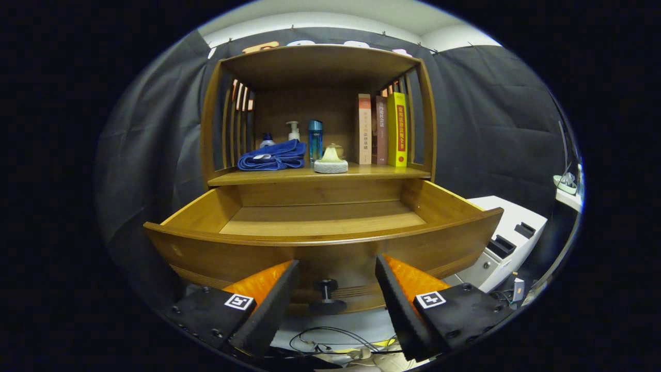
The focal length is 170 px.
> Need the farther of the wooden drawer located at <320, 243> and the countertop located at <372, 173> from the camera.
countertop
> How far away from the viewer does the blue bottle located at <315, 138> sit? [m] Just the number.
0.613
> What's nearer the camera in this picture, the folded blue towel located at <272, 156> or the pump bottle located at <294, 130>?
folded blue towel
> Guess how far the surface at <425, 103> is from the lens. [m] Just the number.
0.334
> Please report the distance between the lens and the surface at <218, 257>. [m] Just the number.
0.124
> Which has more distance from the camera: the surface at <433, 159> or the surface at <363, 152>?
surface at <363, 152>
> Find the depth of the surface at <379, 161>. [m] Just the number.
0.550
